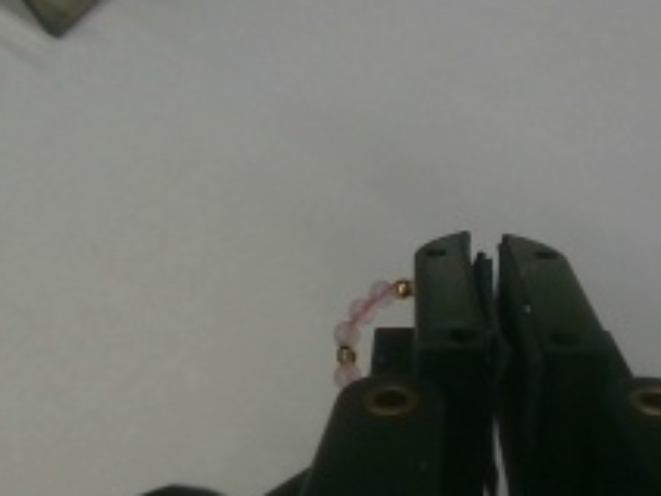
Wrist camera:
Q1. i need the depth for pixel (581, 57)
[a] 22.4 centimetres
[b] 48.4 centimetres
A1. a

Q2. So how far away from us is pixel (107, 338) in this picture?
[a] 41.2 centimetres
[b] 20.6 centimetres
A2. b

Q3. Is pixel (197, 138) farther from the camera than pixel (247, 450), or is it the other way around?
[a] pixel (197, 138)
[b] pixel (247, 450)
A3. a

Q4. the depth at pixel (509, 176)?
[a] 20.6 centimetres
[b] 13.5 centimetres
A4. a

